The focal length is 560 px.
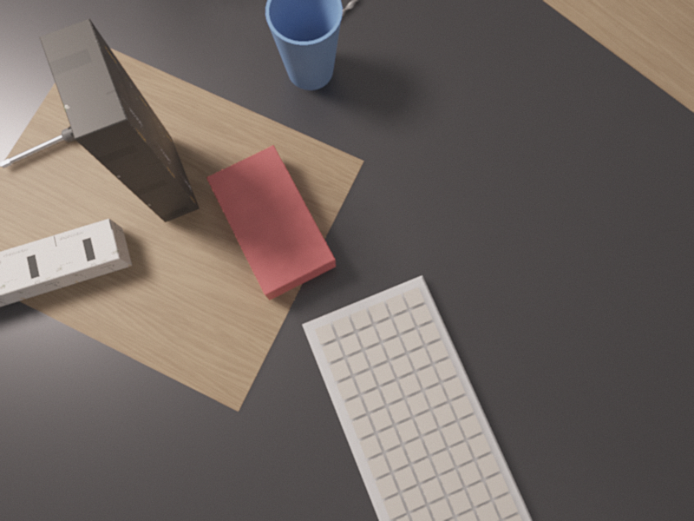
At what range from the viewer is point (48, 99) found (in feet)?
2.044

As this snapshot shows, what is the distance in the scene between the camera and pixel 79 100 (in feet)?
1.314

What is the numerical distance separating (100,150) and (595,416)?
19.84 inches

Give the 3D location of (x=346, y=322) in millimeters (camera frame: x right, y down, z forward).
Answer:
(0, 61, 553)

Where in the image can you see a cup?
(306, 26)

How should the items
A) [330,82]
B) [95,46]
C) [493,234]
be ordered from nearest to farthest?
[95,46], [493,234], [330,82]

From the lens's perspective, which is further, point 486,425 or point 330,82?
point 330,82

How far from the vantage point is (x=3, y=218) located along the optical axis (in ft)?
1.944

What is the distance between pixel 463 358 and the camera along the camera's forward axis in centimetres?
56.2

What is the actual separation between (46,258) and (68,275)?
0.088 ft

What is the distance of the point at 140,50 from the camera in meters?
0.638

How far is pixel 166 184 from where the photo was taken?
513 mm

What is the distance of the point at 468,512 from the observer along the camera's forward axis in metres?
0.515

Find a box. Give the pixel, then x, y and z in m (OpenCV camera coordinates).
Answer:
[116,120], at (-0.163, -0.099, 0.397)

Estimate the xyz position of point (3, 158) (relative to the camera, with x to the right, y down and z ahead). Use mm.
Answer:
(-371, -110, 609)

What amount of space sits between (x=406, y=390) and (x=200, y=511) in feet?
0.736

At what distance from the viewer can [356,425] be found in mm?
531

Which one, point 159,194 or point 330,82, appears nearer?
point 159,194

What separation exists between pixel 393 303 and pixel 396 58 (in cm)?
28.2
